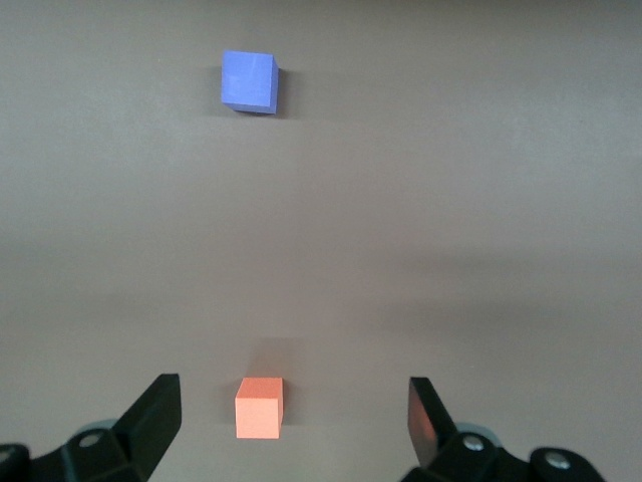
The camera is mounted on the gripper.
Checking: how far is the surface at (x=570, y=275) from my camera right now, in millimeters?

It's about 573mm away.

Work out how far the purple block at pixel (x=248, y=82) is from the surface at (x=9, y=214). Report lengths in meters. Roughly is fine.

Somewhere around 0.40m.

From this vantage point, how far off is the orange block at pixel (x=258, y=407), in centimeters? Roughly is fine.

The orange block at pixel (x=258, y=407) sits about 54cm away.

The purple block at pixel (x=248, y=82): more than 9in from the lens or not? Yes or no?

yes

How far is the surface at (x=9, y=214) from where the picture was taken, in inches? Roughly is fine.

Approximately 22in.

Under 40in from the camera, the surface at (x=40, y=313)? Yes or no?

yes

